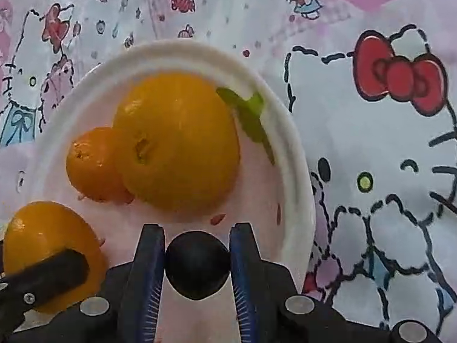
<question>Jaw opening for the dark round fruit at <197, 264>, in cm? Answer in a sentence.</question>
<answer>The dark round fruit at <197, 264> has a width of 2.2cm.</answer>
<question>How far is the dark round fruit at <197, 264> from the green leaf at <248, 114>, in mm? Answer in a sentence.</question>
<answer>The segment joining the dark round fruit at <197, 264> and the green leaf at <248, 114> has a length of 83mm.</answer>
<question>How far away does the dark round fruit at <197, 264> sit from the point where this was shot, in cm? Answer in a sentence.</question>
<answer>The estimated depth of the dark round fruit at <197, 264> from the camera is 11.1cm.</answer>
